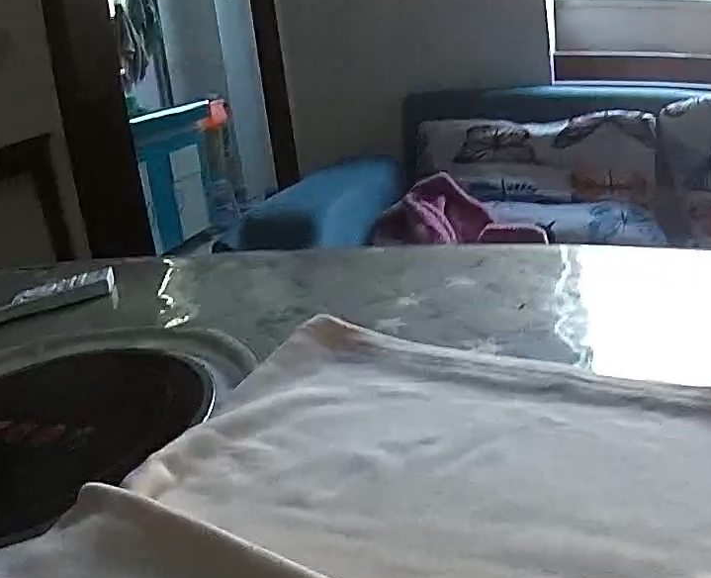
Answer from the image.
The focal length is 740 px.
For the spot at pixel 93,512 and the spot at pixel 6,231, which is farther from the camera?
The spot at pixel 6,231
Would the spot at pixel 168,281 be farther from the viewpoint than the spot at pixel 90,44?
No
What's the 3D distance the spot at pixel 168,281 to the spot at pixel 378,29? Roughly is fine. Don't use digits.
One hundred fifty-eight centimetres
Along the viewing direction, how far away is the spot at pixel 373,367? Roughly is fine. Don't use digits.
Forty-one centimetres
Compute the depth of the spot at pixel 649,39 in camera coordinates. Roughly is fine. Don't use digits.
Two hundred thirty-three centimetres
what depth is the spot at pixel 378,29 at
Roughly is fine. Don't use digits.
Two hundred four centimetres
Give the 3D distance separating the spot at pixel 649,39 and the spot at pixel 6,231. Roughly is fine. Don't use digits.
Two hundred thirty-nine centimetres
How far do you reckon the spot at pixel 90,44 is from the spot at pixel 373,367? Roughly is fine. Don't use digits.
Two hundred thirty-nine centimetres
